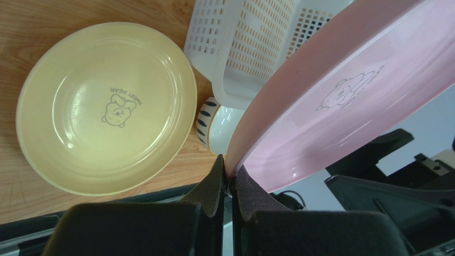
To get to the pink plate at pixel (310, 123), must the yellow plate at pixel (106, 105) move right or left in the picture?
=> right
Given a 44 cm finger opening, is the yellow plate at pixel (106, 105) too wide? Answer yes or no.
=> No
